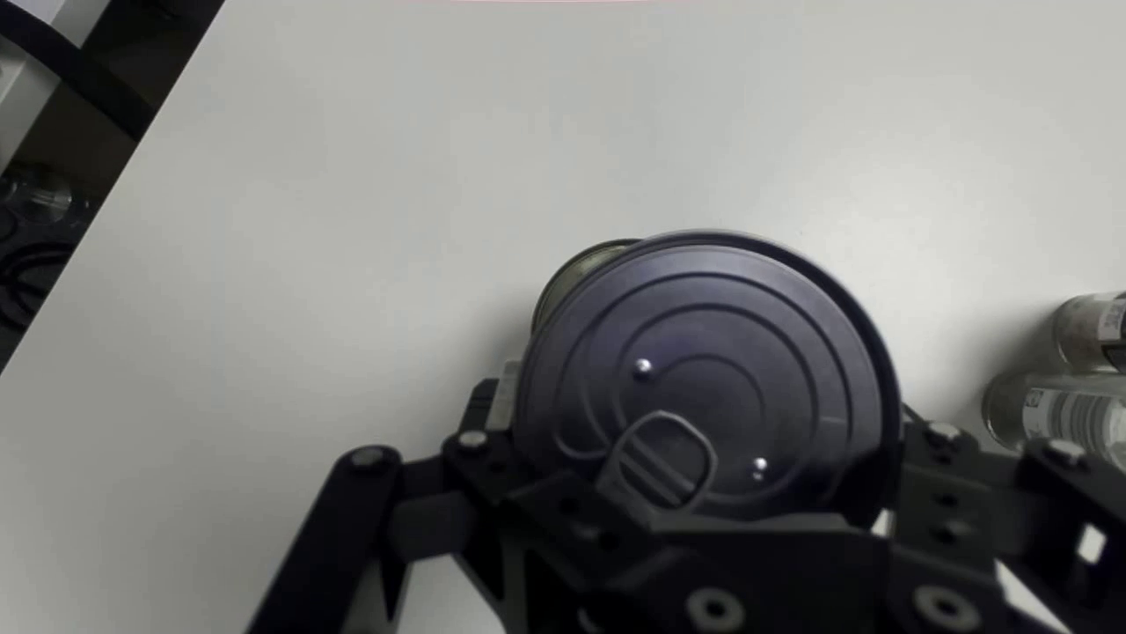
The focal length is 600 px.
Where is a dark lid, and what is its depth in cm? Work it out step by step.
Location: (709, 394)
Opposite edges: (519, 383), (893, 375)
Apparent size = √((893 - 519)² + (383 - 375)²) = 374 px
True size ≈ 8.2 cm
Distance from the camera = focal length · true size / apparent size = 600 · 8.2 / 374 = 13.2 cm
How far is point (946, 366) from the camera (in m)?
0.31
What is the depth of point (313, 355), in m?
0.35
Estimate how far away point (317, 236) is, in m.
0.35
